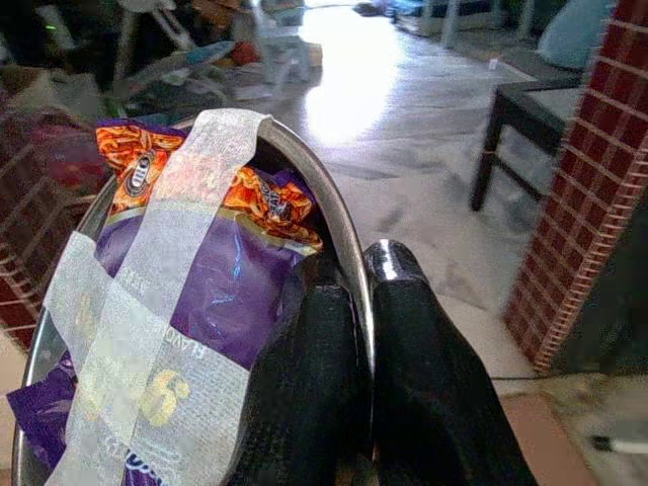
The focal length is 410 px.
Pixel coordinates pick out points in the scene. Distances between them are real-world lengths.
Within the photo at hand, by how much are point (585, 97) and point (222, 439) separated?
0.733m

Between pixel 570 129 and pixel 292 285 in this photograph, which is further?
pixel 570 129

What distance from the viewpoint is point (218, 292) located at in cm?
10.5

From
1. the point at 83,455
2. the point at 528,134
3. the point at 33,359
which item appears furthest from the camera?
the point at 528,134

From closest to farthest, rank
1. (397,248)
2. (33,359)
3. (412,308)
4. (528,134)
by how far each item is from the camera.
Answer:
(412,308), (397,248), (33,359), (528,134)

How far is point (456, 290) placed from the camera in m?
1.052

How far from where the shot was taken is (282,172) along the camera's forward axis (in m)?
0.113

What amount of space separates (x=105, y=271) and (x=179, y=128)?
0.178 ft

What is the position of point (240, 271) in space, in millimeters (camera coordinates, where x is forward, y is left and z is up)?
(104, 21, -8)

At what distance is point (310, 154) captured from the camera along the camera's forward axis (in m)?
0.109

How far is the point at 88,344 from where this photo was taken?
135mm

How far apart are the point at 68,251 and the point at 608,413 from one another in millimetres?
985

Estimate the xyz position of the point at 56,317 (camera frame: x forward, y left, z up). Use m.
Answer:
(0.167, 0.109, -0.032)

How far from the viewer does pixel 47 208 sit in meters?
0.580

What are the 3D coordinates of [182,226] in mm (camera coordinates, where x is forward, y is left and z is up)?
(114, 39, 3)

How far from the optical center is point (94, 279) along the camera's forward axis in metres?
0.145

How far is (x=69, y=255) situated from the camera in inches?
6.82

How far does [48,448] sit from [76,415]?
0.112ft

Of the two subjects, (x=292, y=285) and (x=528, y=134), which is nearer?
(x=292, y=285)

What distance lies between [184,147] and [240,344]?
0.063 metres

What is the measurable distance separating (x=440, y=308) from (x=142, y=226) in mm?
95

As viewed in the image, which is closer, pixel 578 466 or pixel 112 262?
pixel 112 262

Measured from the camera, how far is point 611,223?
0.624 meters
